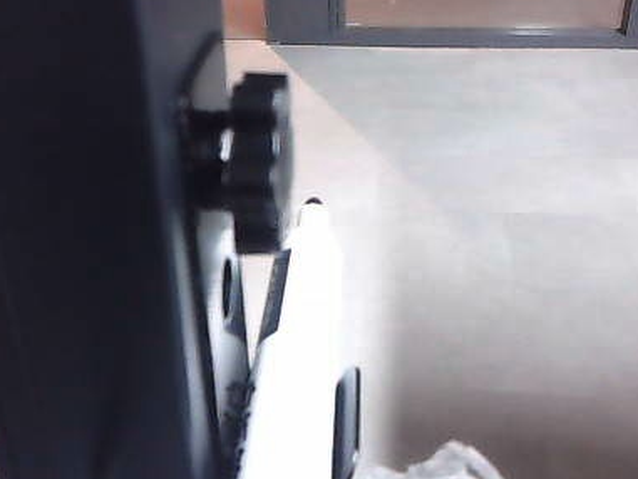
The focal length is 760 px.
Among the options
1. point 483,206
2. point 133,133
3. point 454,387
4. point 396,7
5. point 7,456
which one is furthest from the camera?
point 396,7

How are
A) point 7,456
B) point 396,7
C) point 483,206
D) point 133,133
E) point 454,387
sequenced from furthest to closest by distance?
point 396,7, point 483,206, point 454,387, point 7,456, point 133,133

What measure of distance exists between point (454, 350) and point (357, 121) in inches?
35.32

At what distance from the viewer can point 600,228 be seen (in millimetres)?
1612

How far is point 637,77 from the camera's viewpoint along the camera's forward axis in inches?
89.59

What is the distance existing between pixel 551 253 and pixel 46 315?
5.014 feet

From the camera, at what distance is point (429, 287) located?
1.45 metres

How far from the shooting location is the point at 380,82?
2.24 m

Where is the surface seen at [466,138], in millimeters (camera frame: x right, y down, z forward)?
(380, -261, 1952)

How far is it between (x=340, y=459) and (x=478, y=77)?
7.449 feet

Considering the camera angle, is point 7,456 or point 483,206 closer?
point 7,456

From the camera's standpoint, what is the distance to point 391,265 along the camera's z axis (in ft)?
4.93

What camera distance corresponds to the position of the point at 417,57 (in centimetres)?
240.2

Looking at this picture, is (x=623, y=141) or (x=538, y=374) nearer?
(x=538, y=374)

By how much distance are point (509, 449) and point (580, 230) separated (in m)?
0.62

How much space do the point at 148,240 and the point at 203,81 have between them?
0.068 feet

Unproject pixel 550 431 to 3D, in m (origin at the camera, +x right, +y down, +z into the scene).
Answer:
(0.350, 0.289, 1.180)

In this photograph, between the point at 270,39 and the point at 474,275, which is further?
the point at 270,39

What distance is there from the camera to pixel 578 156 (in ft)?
6.12

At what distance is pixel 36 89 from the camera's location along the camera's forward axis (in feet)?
0.25

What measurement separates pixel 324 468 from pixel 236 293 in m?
0.03

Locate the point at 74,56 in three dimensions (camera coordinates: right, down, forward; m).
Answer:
(-0.024, -0.018, 0.074)

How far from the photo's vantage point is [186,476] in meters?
0.10
